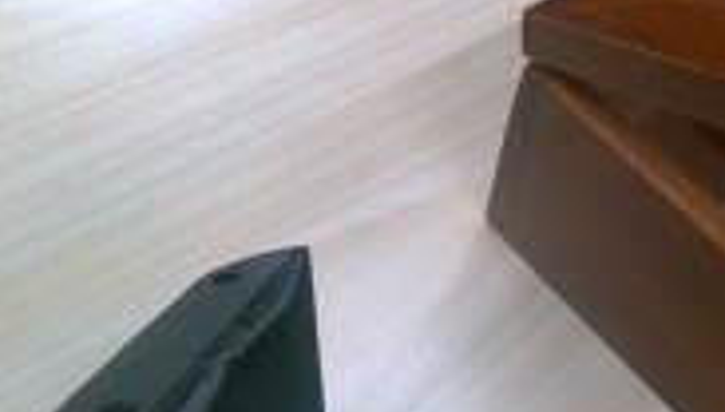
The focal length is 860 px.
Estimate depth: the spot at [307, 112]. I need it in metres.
0.217
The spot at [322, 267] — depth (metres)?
0.192
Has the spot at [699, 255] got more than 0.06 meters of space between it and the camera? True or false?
true
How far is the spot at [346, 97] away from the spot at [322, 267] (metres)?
0.049
